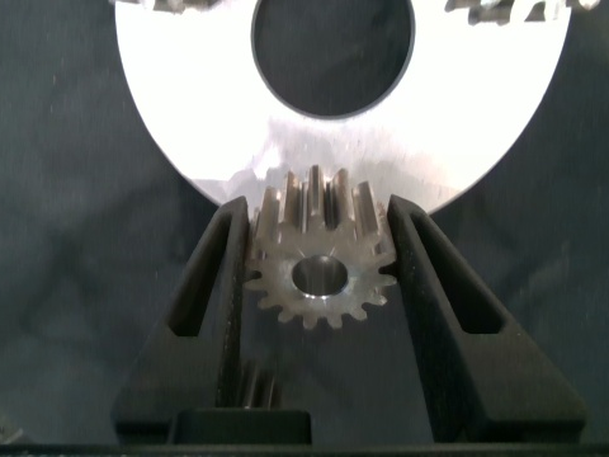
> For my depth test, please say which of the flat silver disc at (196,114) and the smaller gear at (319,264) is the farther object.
flat silver disc
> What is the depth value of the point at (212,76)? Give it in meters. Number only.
0.136
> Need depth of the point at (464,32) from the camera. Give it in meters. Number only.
0.127
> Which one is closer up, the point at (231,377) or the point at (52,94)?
point at (231,377)
